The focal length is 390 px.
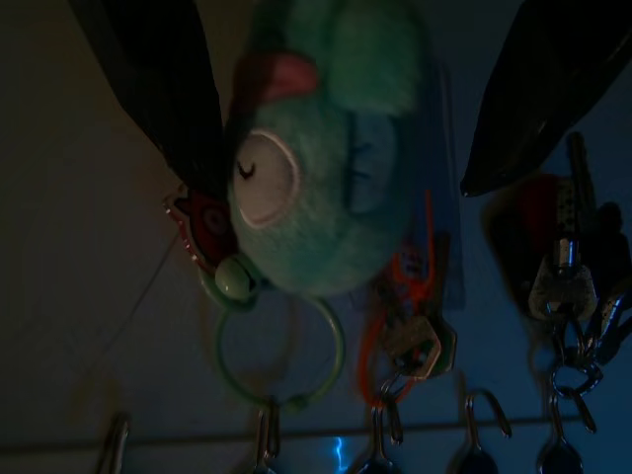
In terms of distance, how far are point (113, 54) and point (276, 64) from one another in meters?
0.030

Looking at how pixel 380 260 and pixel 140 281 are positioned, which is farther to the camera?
pixel 140 281

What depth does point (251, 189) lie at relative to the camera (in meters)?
0.085

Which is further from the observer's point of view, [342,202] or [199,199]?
[199,199]

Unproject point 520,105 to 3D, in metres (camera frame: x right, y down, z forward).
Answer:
(0.042, -0.028, 0.079)

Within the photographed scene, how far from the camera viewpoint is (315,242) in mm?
82

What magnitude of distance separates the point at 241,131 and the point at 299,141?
0.053 feet

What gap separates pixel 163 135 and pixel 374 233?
0.049m

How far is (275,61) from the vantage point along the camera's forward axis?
0.079 m

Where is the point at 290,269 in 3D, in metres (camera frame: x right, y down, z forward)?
(-0.006, 0.006, 0.088)

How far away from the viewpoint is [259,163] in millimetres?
84

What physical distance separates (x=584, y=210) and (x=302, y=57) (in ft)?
0.387

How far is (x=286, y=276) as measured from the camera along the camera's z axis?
0.294 ft

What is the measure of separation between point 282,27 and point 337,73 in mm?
15

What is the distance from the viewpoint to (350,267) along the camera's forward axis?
8.6cm

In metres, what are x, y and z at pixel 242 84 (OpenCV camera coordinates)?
(-0.016, -0.035, 0.085)

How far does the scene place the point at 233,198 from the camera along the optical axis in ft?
0.299

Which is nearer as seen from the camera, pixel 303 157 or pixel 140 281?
pixel 303 157

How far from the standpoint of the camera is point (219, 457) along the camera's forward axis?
131mm

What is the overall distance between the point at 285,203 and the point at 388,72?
0.107 ft

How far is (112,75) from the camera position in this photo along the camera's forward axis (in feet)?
0.237
